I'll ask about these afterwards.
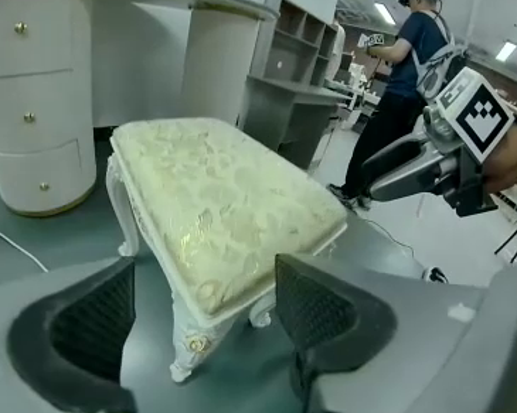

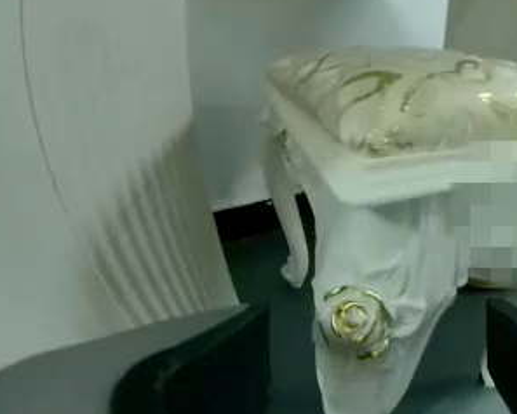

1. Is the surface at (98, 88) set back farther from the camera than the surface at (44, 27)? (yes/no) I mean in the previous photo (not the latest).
Yes.
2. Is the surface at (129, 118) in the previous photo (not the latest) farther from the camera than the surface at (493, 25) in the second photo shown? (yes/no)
Yes.
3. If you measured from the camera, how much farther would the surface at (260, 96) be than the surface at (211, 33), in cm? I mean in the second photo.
7.6
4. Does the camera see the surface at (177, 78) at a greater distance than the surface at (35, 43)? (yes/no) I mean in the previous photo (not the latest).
Yes.
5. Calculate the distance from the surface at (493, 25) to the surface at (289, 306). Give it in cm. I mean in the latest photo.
59.9
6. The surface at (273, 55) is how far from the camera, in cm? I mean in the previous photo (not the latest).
141.8
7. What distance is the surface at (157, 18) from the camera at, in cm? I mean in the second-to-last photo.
71.5
